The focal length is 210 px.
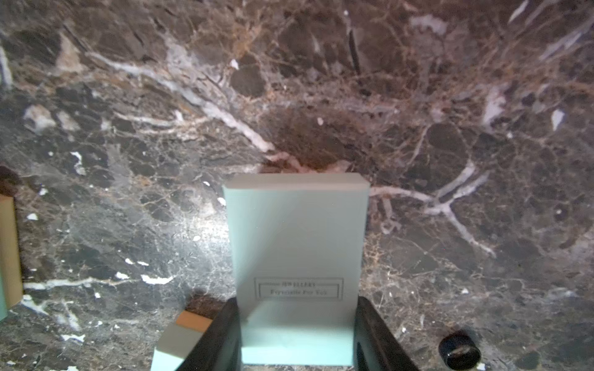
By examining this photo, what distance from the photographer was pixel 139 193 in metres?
0.119

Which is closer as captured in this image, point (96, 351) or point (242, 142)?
point (242, 142)

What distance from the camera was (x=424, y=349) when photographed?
146mm

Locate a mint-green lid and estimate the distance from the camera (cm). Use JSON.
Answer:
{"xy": [296, 237], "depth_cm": 7.7}

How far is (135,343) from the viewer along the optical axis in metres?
0.157

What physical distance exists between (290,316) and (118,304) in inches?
5.41

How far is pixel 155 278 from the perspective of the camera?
13.7cm

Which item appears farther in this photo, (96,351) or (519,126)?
(96,351)

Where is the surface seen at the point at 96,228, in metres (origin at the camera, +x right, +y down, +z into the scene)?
(-0.121, 0.021, 0.127)

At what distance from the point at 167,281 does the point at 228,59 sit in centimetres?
13.1

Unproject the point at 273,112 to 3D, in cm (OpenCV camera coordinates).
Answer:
(-1.0, -3.6, 10.2)

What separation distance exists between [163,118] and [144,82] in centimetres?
1.7

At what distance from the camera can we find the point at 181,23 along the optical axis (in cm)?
9.2

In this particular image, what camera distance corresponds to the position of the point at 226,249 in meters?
0.128

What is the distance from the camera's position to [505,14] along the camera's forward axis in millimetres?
86

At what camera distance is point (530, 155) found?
0.103 meters

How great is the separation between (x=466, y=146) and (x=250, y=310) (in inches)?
4.88

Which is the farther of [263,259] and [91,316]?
[91,316]
